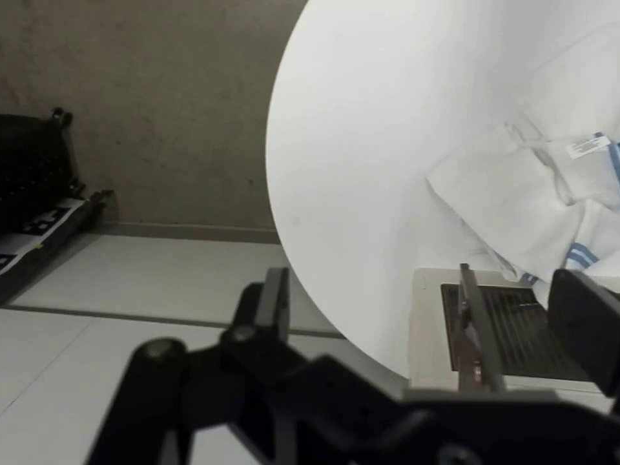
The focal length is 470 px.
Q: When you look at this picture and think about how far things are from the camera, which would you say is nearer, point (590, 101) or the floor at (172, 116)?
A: point (590, 101)
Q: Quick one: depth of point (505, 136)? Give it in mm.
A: approximately 680 millimetres
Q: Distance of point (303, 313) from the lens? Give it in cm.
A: approximately 125.6 centimetres
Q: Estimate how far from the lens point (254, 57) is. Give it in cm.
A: approximately 143.1 centimetres
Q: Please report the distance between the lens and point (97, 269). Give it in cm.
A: approximately 154.5 centimetres
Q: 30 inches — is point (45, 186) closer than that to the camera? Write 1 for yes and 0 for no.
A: 0
